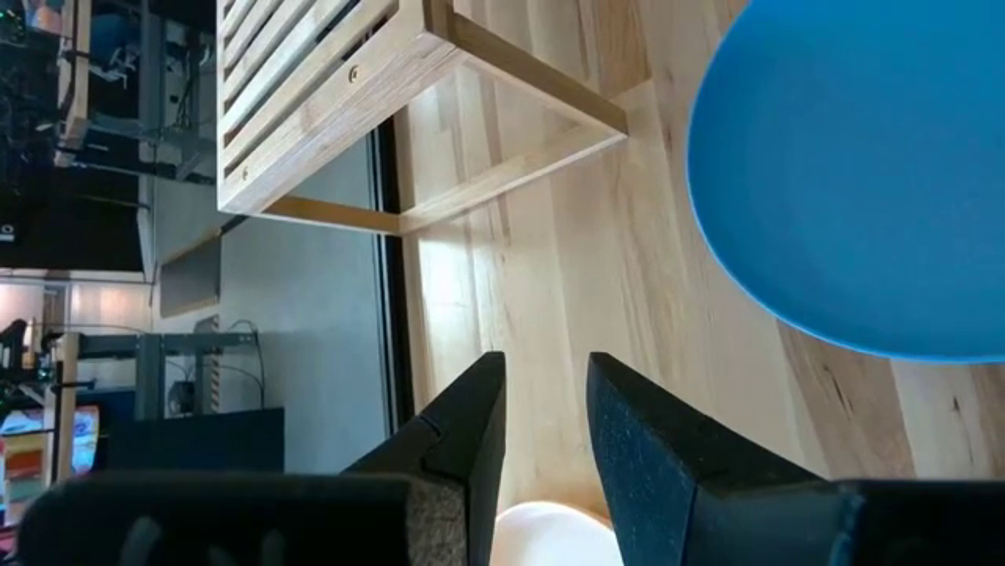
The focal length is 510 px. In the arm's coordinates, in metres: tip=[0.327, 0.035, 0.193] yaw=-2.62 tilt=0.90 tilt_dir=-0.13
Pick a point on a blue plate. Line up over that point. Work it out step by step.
Blue plate: at (845, 150)
Going straight down, the gripper lands at: (819, 367)
Gap right in the picture: about 0.023 m
Gap up in the picture: about 0.104 m
Picture right, in the arm's axes = (cos(yaw), sin(yaw)) = (cos(-2.62), sin(-2.62)) = (-0.867, -0.498)
Picture up, in the arm's axes = (-sin(yaw), cos(yaw)) = (0.498, -0.867)
Move = gap right * picture right + gap up * picture up = 0.023 * (-0.867, -0.498) + 0.104 * (0.498, -0.867) = (0.032, -0.102) m
Target = tip + move = (0.327, 0.035) + (0.032, -0.102) = (0.359, -0.067) m
Distance to move = sqrt(0.032^2 + (-0.102)^2) = 0.107 m
Lined up before moving (within 0.02 m)? 0.107 >= 0.02, so no
